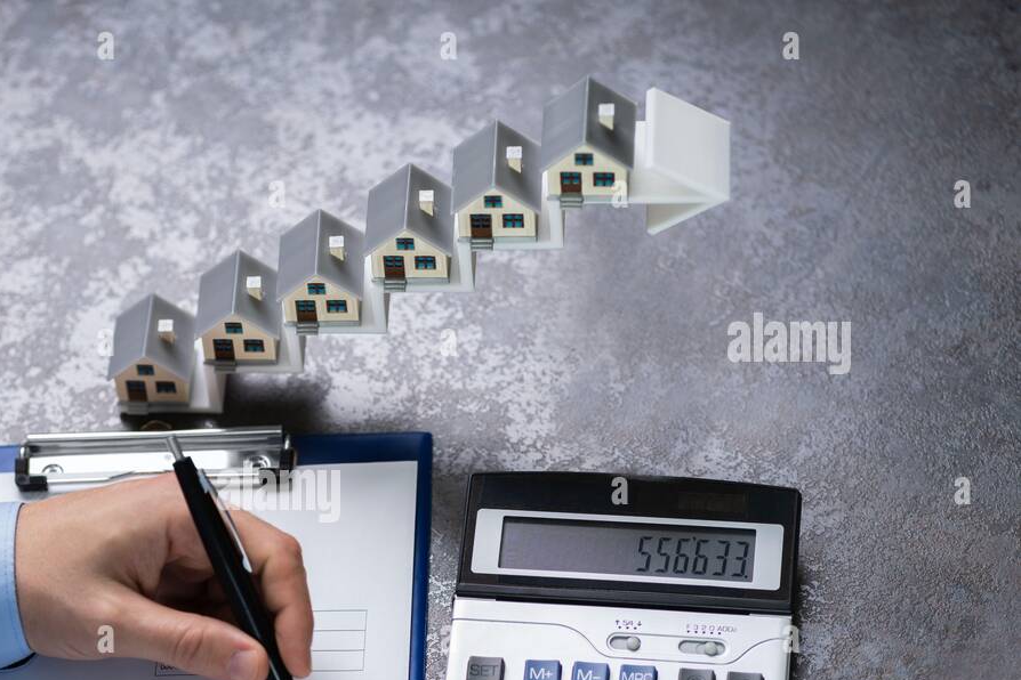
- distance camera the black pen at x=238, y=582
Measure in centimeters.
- 84.1 cm
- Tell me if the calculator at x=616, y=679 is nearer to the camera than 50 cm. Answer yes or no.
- no
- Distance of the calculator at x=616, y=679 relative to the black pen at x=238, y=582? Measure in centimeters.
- 14.8 cm
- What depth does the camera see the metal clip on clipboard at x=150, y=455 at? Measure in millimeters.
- 932 mm
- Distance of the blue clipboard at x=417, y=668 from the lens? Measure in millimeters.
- 862 mm
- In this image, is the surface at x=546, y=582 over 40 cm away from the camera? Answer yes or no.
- yes
